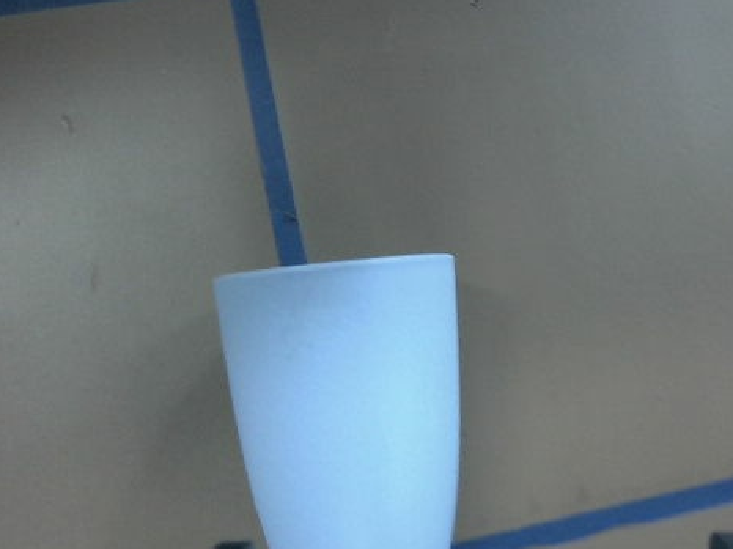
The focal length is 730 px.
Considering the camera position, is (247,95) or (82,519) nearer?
(82,519)

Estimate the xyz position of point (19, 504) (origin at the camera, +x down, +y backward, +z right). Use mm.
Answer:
(83, -270, -124)

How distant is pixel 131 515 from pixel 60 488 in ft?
0.089

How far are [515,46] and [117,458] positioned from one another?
8.77 inches

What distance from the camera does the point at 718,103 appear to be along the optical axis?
0.299m

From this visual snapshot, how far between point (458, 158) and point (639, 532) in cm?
16.4

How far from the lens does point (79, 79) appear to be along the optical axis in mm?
289

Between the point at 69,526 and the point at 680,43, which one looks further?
the point at 680,43

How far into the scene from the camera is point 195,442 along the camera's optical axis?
0.902 ft

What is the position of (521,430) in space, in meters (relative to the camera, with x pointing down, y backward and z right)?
(0.061, -0.280, 0.060)

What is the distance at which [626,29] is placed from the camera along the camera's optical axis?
0.987 ft

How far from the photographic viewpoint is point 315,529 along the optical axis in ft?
0.702

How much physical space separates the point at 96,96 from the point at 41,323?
0.289ft

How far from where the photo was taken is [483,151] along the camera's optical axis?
0.959 ft

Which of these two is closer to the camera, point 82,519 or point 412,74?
point 82,519

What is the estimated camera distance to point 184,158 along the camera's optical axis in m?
0.287

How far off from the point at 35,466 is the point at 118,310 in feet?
0.206

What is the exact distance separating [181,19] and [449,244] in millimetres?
137

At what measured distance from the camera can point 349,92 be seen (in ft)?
0.961

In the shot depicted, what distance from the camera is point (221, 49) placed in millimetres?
293

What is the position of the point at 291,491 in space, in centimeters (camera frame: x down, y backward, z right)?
(6.4, -21.5, -2.2)
